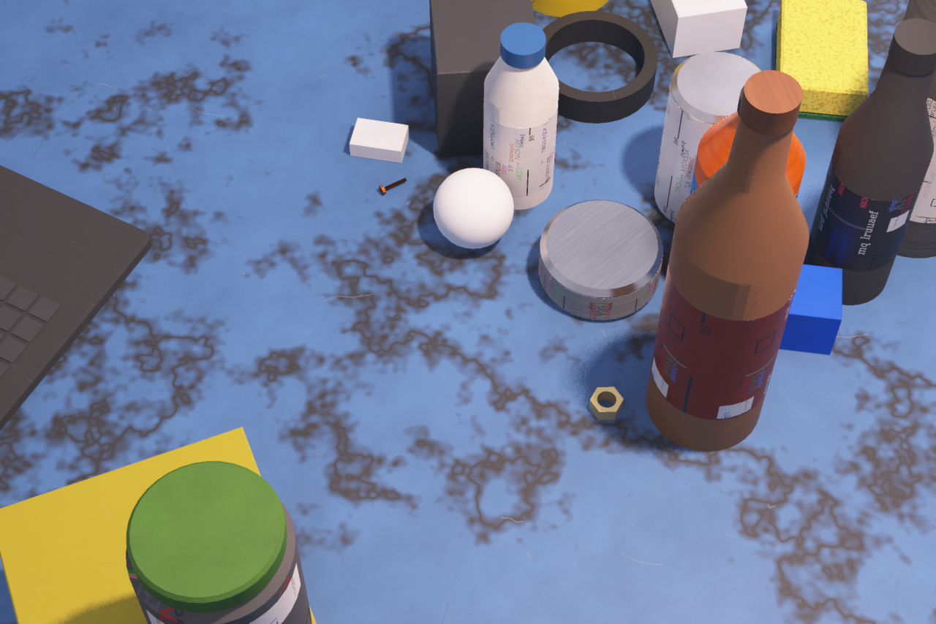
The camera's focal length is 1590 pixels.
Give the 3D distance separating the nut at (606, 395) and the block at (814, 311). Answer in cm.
14.8
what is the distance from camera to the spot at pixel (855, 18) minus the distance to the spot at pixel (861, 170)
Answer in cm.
22.2
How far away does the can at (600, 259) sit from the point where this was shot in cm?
108.3
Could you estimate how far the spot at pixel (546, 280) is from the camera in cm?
109.4
